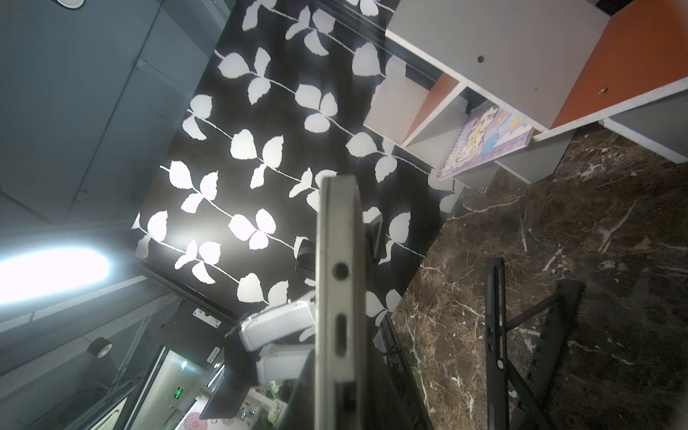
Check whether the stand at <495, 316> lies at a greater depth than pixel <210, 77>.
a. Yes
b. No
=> b
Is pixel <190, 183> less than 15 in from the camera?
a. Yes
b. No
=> b
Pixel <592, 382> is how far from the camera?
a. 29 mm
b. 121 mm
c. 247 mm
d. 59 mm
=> c
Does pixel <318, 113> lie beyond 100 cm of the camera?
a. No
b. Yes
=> a
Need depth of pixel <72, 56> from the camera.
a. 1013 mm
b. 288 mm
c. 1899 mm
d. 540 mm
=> c
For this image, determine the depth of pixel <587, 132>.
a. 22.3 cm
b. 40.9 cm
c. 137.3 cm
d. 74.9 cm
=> b
